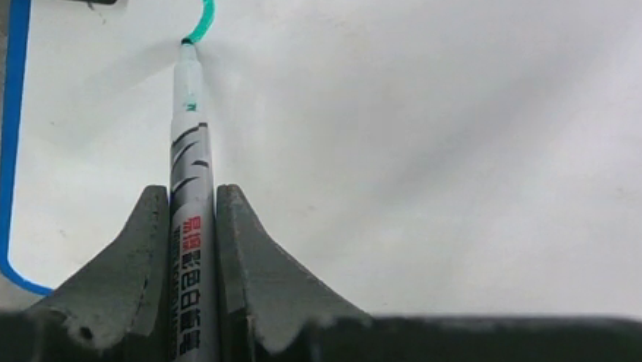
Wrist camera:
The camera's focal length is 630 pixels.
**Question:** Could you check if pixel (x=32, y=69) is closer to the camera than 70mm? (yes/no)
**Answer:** no

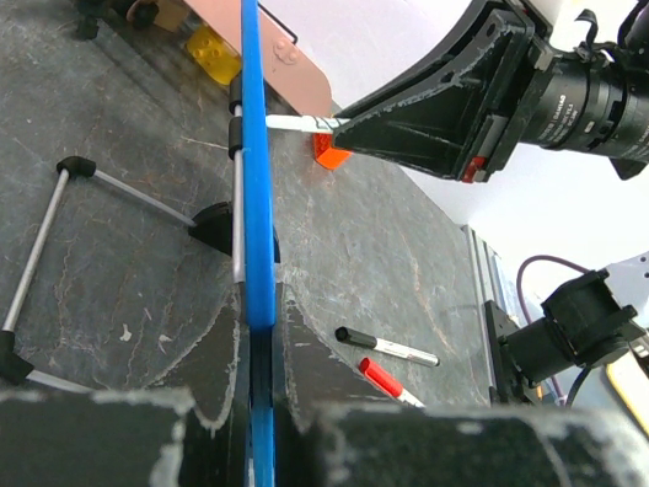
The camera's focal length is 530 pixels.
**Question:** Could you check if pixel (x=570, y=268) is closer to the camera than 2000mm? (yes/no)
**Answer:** yes

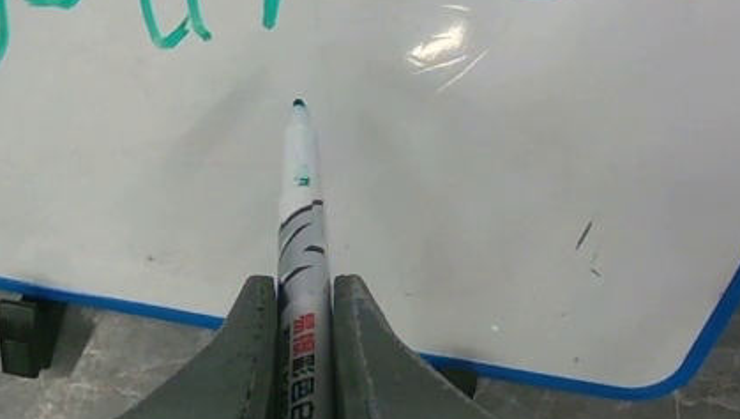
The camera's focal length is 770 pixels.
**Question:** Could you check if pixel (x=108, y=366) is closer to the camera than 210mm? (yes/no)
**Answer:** no

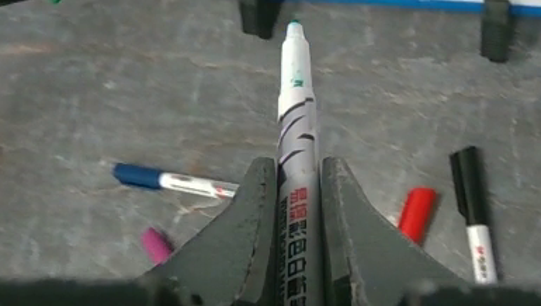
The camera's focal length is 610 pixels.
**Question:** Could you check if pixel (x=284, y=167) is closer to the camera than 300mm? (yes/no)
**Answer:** yes

